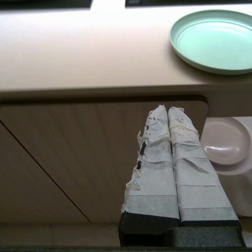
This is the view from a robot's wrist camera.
<question>How far into the scene is the cabinet door at 91,154, counting from the camera?</question>
<answer>The depth is 21.4 inches.</answer>
<question>Q: distance between the point at 220,136 and the cabinet door at 91,154?</question>
<answer>My estimate is 18.3 inches.</answer>
<question>What's the camera depth reading for the point at 191,50?</question>
<answer>Roughly 16.1 inches from the viewpoint.</answer>
<question>Does the point at 40,230 lie beyond 60 inches of the camera? Return a boolean.</question>
<answer>False</answer>
